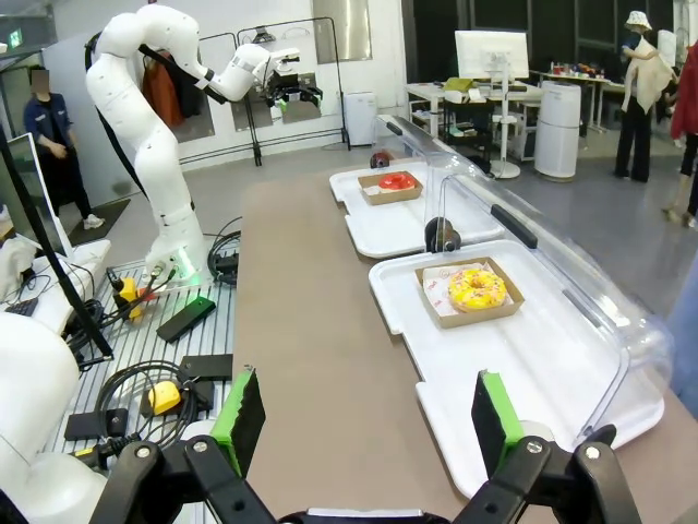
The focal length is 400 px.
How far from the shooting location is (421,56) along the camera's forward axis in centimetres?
373.9

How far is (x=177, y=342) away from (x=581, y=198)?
3.23 metres

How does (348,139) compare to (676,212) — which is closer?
(676,212)

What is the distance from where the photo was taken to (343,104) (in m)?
3.97

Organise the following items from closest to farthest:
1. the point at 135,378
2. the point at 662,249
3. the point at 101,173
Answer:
the point at 135,378, the point at 662,249, the point at 101,173

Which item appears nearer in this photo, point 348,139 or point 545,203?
point 545,203

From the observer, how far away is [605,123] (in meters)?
4.38

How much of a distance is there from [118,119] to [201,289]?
48.3 centimetres

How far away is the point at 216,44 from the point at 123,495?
14.148 ft

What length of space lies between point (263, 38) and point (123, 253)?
8.117 ft

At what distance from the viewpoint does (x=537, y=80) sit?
12.492 feet

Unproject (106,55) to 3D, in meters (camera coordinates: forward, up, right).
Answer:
(0.701, 0.504, -0.570)

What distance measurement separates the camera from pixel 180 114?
12.115 ft

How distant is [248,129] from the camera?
4.04 meters

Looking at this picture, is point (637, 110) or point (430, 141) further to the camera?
point (637, 110)

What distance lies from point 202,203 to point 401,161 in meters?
2.51

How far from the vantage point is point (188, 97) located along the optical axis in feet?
12.09

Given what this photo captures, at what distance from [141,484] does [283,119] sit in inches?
171.38

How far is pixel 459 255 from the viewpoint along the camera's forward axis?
70.3 cm

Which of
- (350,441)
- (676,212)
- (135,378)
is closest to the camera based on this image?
(350,441)

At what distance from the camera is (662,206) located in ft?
9.02

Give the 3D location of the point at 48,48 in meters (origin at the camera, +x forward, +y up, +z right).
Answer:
(2.731, 2.294, -3.113)

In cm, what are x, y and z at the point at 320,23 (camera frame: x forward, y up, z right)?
(346.4, 250.4, -30.5)
